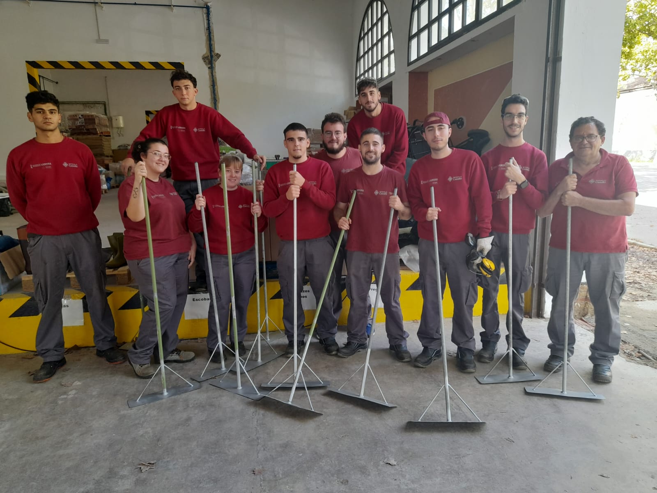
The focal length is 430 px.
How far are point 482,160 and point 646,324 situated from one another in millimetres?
2190

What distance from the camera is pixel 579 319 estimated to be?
3797 millimetres

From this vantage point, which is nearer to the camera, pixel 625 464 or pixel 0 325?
pixel 625 464

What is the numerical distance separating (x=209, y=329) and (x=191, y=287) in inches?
23.7

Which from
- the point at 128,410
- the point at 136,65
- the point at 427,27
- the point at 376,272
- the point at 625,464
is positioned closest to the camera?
the point at 625,464

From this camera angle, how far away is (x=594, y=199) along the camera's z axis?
2.54 m

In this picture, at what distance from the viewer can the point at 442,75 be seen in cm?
637

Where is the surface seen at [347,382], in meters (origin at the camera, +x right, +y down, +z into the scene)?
(0.13, 0.90, 2.82)

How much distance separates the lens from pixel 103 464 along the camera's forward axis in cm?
206

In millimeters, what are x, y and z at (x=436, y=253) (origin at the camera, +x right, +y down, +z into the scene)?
(611, 41, 2426)

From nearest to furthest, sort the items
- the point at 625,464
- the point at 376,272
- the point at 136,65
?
the point at 625,464 < the point at 376,272 < the point at 136,65

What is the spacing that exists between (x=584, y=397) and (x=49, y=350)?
3453 mm

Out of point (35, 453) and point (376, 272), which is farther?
point (376, 272)

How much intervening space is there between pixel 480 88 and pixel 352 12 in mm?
6080

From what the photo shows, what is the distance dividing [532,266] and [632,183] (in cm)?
131

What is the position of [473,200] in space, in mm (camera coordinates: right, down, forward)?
(940, -296, 2770)

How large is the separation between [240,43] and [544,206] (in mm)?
8305

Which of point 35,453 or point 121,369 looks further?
point 121,369

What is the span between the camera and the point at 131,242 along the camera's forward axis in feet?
8.92

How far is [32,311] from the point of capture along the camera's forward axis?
10.8 ft

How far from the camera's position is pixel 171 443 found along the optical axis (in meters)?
2.22

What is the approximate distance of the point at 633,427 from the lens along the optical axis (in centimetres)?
229

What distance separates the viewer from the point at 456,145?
547 centimetres
